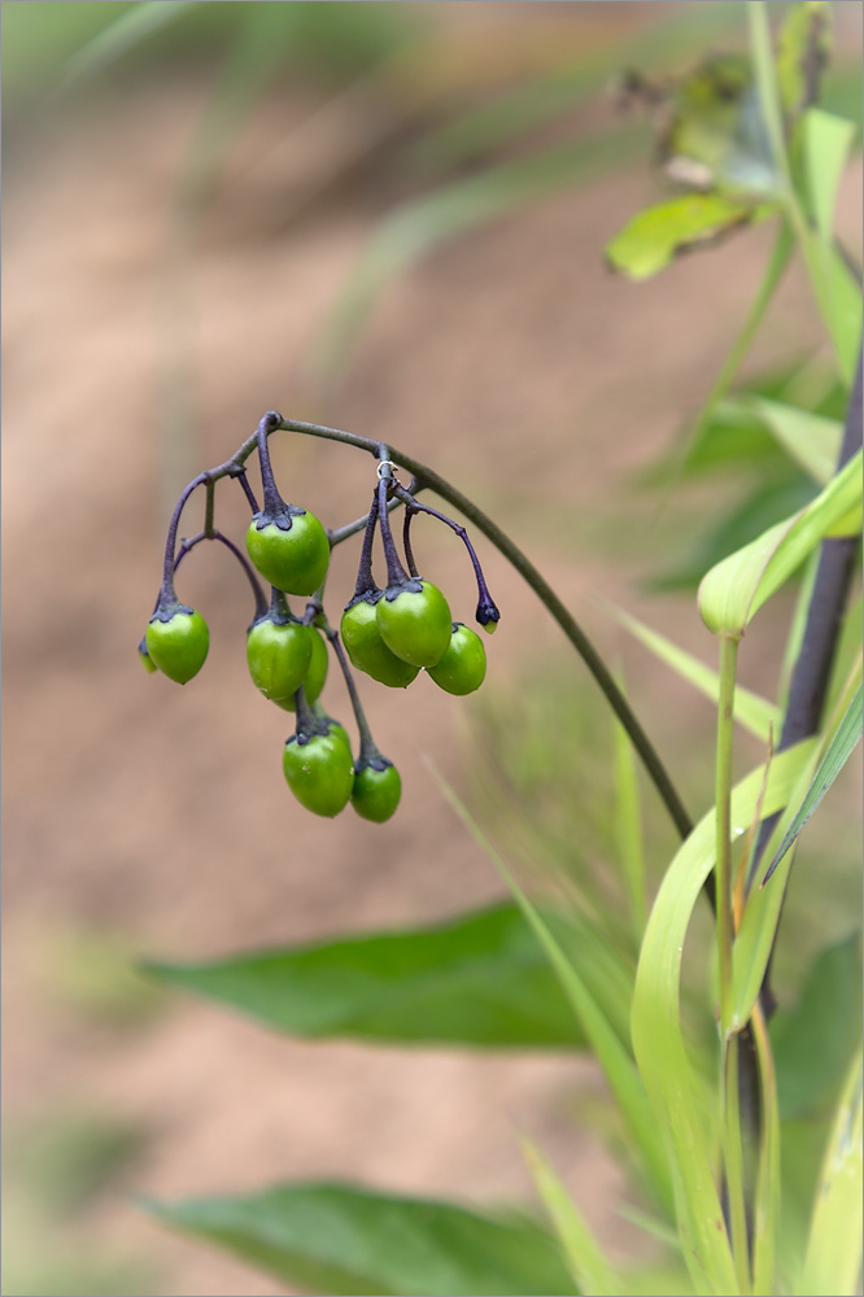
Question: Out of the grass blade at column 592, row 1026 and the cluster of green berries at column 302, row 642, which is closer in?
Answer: cluster of green berries

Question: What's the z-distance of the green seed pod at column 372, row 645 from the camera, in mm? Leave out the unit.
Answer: 195

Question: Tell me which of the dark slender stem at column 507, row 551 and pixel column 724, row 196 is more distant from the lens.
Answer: pixel column 724, row 196

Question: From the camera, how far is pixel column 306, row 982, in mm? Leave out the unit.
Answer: 289

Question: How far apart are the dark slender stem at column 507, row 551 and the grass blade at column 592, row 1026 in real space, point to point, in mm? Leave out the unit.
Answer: 71

